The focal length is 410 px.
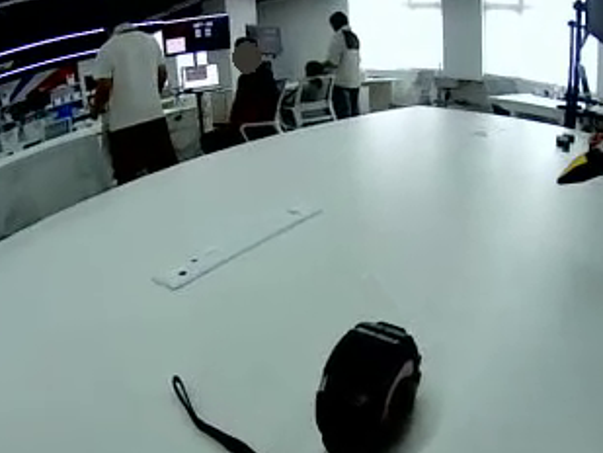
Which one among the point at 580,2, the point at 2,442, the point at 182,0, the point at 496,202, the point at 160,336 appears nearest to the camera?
the point at 2,442

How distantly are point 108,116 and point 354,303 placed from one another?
2.945 meters

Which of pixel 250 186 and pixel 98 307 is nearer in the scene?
pixel 98 307

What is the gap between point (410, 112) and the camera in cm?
198.3

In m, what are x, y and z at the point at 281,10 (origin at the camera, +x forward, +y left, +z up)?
(7.015, 0.442, 4.129)

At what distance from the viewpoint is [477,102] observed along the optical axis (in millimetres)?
5124

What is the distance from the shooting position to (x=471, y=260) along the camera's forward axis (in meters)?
0.501

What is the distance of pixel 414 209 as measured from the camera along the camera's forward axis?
68.2cm

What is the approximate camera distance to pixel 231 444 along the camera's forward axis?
0.265 m

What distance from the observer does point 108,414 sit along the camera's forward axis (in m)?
0.303

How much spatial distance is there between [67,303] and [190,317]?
20.9 cm

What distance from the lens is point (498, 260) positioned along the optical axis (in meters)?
0.499

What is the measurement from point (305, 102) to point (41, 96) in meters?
4.070

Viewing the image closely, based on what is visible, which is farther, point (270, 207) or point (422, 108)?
point (422, 108)

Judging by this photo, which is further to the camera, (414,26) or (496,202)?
(414,26)

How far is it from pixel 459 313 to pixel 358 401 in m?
0.216

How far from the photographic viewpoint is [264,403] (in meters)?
0.308

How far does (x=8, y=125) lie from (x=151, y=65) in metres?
3.662

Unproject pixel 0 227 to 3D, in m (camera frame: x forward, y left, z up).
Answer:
(0.833, 0.758, 0.040)

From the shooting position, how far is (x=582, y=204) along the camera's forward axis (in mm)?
705

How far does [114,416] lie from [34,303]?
31.3 centimetres

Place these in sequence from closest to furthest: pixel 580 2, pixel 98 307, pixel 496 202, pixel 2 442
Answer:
pixel 2 442
pixel 98 307
pixel 496 202
pixel 580 2

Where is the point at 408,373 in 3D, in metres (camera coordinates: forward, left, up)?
(0.253, -0.071, -0.097)
